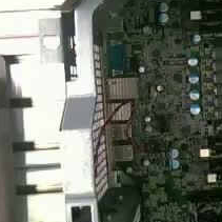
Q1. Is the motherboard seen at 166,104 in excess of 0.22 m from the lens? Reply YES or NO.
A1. YES

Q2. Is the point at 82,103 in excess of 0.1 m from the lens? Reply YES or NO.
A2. YES

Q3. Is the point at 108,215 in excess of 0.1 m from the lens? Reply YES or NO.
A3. YES

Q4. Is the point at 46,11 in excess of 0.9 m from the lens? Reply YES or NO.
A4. NO

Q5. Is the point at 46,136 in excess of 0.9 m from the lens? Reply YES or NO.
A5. NO

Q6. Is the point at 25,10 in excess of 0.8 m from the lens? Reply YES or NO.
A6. NO

